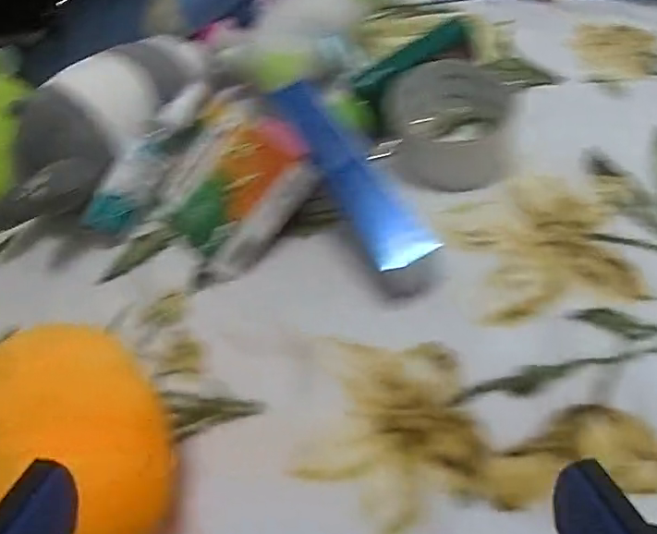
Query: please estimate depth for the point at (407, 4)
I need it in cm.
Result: 54.5 cm
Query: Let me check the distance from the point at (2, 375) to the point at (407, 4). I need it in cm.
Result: 51.2 cm
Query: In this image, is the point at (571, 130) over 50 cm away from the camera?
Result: No
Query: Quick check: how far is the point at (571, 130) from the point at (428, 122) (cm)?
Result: 10.3 cm
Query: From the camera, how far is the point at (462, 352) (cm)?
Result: 26.3 cm
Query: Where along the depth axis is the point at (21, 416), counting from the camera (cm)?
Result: 20.2 cm
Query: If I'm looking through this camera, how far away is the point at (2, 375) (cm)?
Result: 21.8 cm
